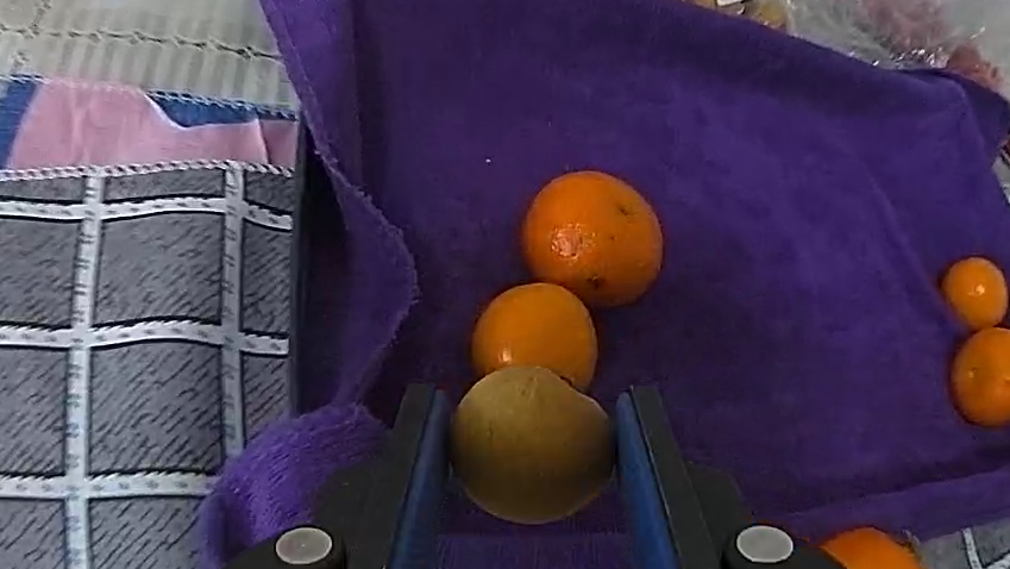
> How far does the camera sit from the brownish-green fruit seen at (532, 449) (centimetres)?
11.1 centimetres
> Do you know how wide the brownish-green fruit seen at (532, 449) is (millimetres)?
27 millimetres
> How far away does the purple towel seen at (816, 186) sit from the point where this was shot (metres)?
0.300 metres
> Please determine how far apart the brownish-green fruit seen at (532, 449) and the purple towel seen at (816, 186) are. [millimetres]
232 millimetres
